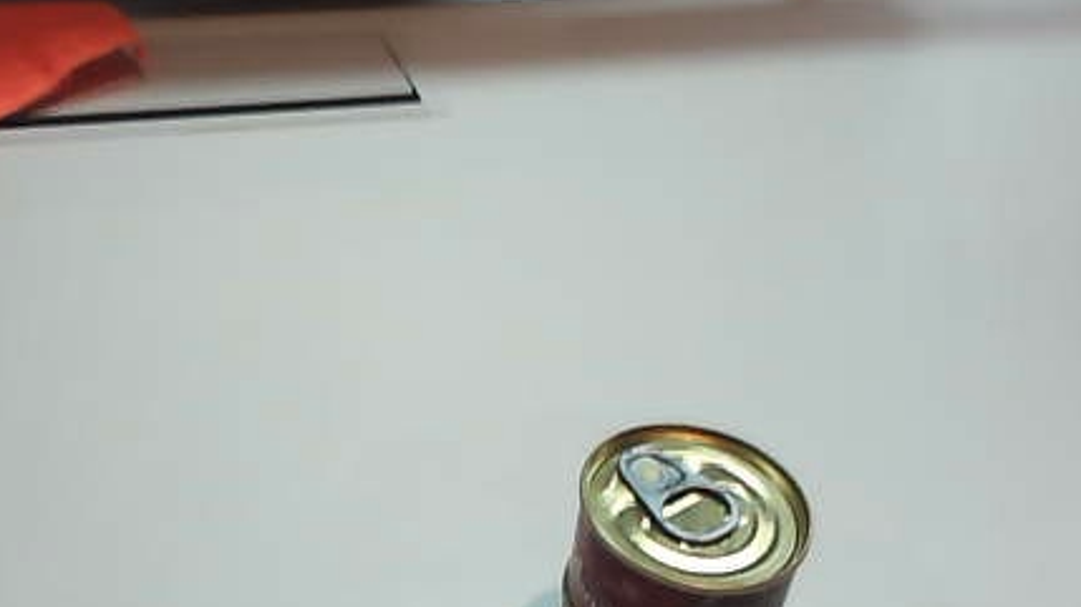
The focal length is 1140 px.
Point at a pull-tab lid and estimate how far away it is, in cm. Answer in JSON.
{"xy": [686, 502], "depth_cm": 26.4}
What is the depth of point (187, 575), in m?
0.340
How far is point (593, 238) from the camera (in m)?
0.509
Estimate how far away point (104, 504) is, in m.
0.362
